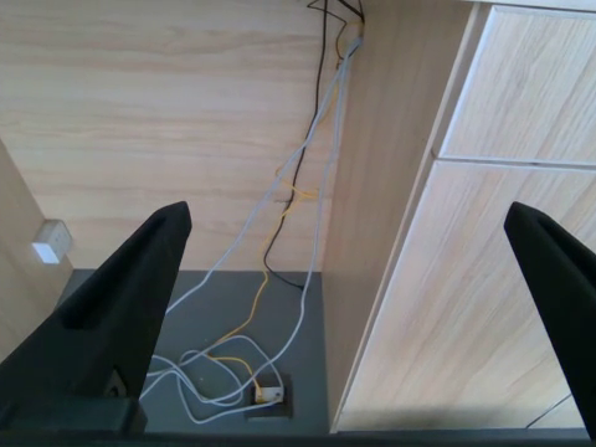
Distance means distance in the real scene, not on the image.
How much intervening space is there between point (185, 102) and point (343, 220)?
0.383m

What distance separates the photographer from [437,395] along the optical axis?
70.7 cm

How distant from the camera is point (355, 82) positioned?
729mm

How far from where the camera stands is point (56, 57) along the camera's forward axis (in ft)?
2.611

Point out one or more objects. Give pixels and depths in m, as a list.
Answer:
- cabinet doors (508,286): 0.478 m

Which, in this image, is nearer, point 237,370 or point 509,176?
point 509,176

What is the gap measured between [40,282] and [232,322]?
18.01 inches

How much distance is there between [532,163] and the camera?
1.146 ft

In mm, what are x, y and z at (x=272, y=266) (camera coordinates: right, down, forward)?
(-68, 125, 1186)

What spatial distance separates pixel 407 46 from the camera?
0.431 m

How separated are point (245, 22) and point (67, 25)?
11.84 inches

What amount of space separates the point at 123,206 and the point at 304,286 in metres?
0.495

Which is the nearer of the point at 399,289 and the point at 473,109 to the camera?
the point at 473,109

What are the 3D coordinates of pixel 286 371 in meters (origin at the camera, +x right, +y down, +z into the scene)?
(-0.026, 0.360, 1.014)

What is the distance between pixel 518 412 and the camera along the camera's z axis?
2.530 feet

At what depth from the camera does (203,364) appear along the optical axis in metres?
1.024

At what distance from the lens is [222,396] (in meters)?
0.978

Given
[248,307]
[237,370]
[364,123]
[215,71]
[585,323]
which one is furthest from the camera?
[248,307]
